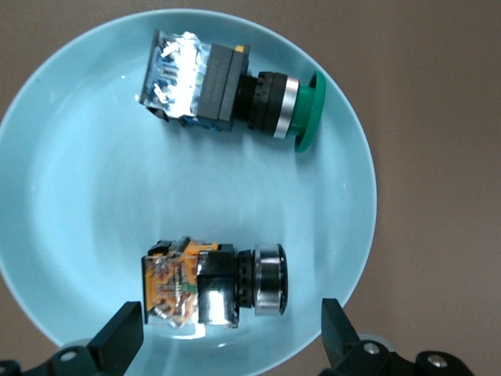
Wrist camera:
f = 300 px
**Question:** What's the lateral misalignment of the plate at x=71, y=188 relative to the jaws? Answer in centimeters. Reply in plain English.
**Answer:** The left-right offset of the plate at x=71, y=188 with respect to the end effector is 8.3 centimeters to the left.

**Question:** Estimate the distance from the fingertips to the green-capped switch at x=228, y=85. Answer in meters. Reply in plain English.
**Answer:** From the end effector fingertips to the green-capped switch at x=228, y=85 it is 0.113 meters.

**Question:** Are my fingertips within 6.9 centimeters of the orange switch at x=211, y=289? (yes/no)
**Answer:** yes

